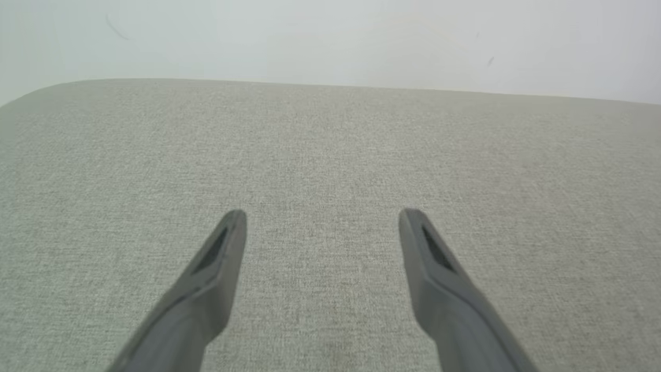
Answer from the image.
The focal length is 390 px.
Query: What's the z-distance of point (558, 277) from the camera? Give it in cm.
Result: 20.8 centimeters
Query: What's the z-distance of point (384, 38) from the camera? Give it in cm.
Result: 56.3 centimeters
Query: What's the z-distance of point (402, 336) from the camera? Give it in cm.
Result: 17.7 centimeters
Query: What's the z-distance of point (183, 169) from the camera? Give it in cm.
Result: 26.1 centimeters
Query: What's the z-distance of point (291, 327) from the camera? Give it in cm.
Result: 17.6 centimeters
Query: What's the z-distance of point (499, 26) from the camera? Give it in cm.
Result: 56.6 centimeters
